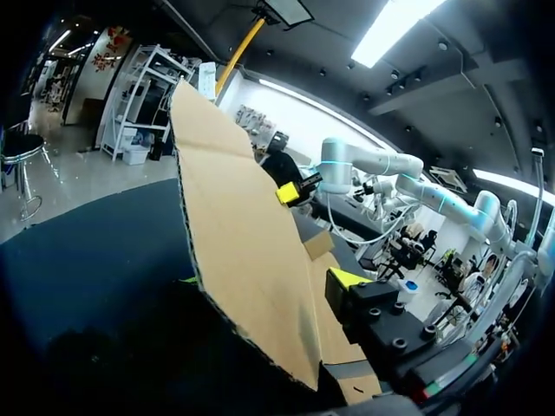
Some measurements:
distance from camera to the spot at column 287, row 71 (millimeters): 3821
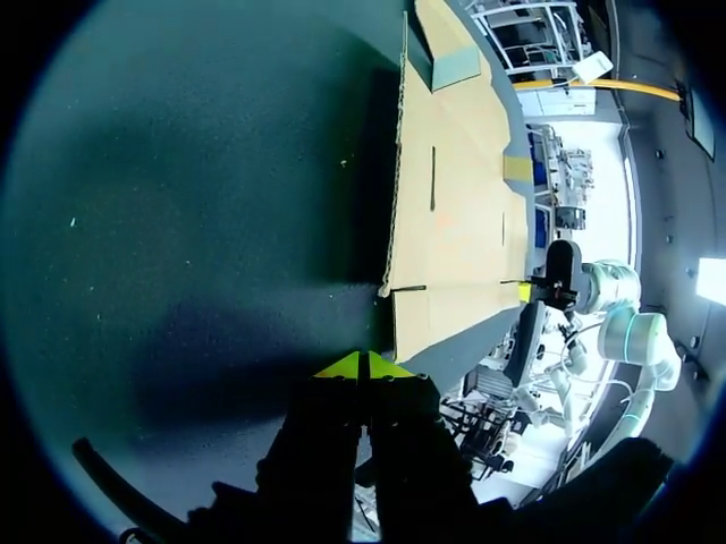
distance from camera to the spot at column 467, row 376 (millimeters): 1545
